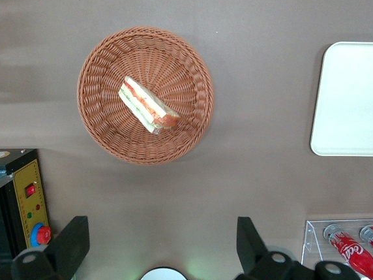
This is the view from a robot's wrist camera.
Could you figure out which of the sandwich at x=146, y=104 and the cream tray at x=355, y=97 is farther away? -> cream tray
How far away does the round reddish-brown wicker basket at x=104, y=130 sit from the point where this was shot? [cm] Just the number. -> 58.3
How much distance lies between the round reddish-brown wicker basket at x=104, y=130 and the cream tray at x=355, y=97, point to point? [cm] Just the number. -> 59.1
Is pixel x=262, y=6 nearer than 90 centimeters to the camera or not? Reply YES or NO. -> YES
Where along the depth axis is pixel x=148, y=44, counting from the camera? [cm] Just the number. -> 54.2
